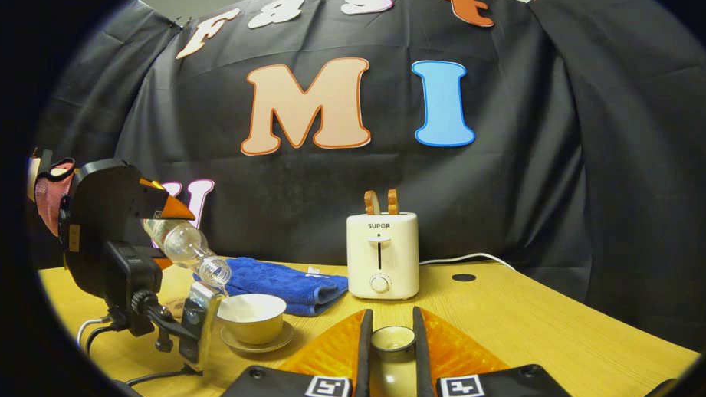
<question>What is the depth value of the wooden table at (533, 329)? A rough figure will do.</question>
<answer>8 inches</answer>
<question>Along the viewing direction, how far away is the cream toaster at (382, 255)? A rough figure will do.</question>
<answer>16 inches</answer>
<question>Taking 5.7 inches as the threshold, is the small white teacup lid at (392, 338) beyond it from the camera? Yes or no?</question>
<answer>no</answer>
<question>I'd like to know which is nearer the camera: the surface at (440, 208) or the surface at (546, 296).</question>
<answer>the surface at (546, 296)</answer>
